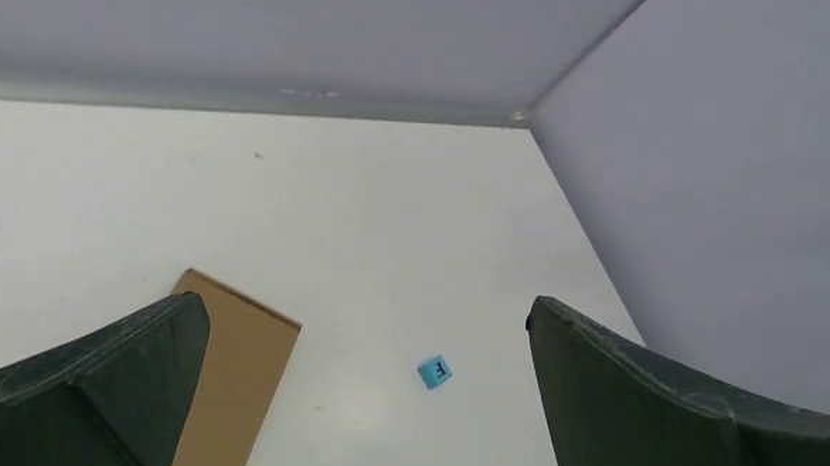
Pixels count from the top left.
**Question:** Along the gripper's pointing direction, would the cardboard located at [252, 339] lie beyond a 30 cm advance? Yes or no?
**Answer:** No.

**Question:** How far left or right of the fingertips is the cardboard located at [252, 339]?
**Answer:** Left 12.8 cm.

